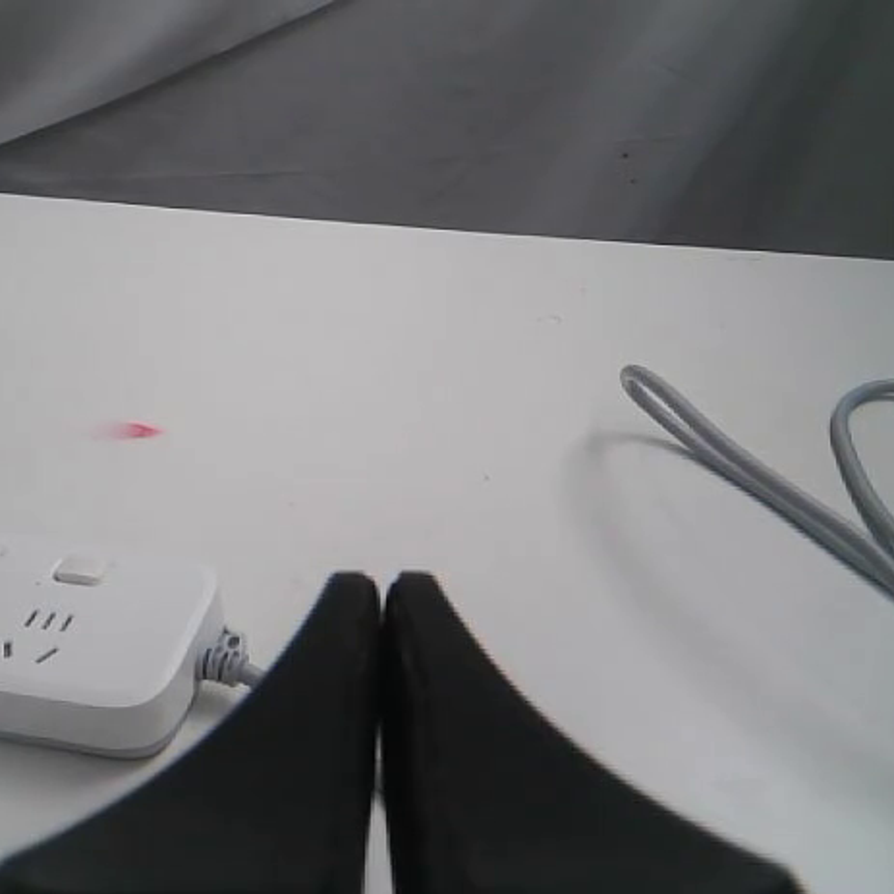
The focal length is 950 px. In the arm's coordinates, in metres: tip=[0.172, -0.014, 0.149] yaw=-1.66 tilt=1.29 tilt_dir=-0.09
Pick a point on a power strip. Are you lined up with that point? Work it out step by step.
Power strip: at (26, 638)
Spot straight below the gripper: below the picture
Offset right in the picture ≈ -0.114 m
Offset up in the picture ≈ 0.137 m
Picture right, in the arm's axes = (cos(yaw), sin(yaw)) = (cos(-1.66), sin(-1.66)) = (-0.089, -0.996)
Picture up, in the arm's axes = (-sin(yaw), cos(yaw)) = (0.996, -0.089)
Move = offset right × picture right + offset up × picture up = -0.114 × (-0.089, -0.996) + 0.137 × (0.996, -0.089) = (0.147, 0.101) m
Target = tip + move = (0.172, -0.014) + (0.147, 0.101) = (0.319, 0.087) m
Distance to move = √(0.147² + 0.101²) = 0.178 m
Lined up (within 0.02 m)? 0.178 ≥ 0.02, so no
